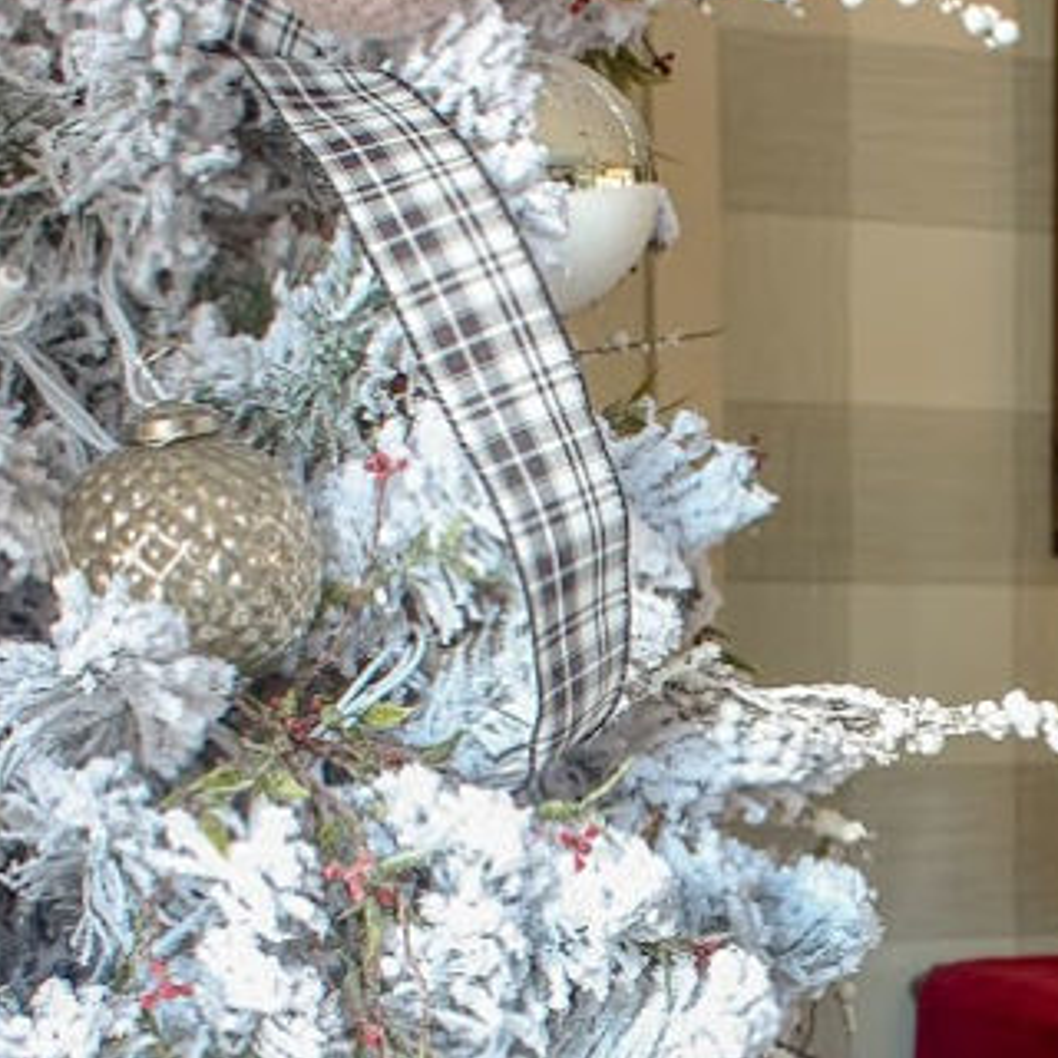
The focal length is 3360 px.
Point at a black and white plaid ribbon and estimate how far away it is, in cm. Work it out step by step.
Position in the image: (484, 365)
Opposite edges: (355, 71), (616, 692)
Apparent size = sqrt((616 - 355)^2 + (692 - 71)^2) = 674 px
Actual size: about 25.7 cm
Distance from the camera = focal length * actual size / apparent size = 3360 * 25.7 / 674 = 128.1 cm
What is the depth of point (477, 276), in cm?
127.8
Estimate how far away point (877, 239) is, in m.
2.56
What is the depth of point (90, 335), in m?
1.33
